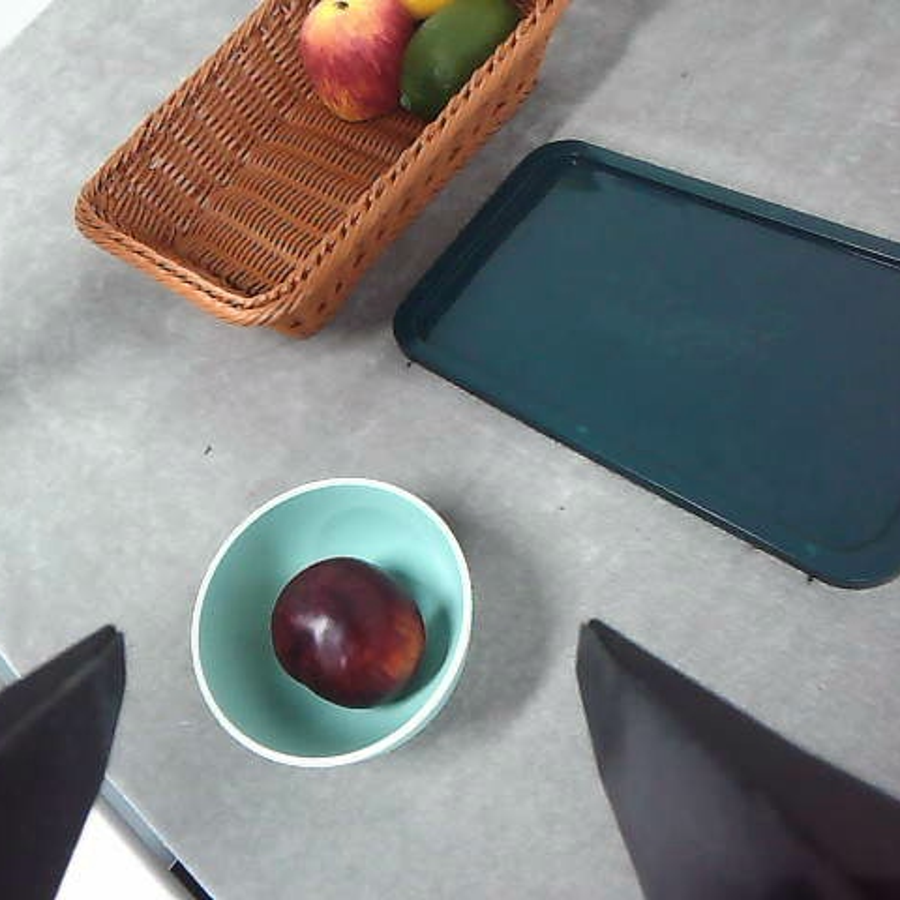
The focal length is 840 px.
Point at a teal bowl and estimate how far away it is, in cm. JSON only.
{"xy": [366, 520], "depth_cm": 37.4}
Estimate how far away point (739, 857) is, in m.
0.081
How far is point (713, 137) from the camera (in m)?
0.464
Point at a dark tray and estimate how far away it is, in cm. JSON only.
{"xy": [724, 345], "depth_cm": 39.9}
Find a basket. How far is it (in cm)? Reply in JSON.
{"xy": [254, 201], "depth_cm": 54.3}
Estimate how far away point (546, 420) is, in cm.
40.8
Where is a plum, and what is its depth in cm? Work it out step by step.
Location: (349, 636)
Endpoints: (285, 589), (413, 674)
Span in the image = sqrt((413 - 285)^2 + (674 - 589)^2) = 154 px
Real span: about 6.2 cm
Depth = focal length * real span / span in the image = 840 * 6.2 / 154 = 33.8 cm
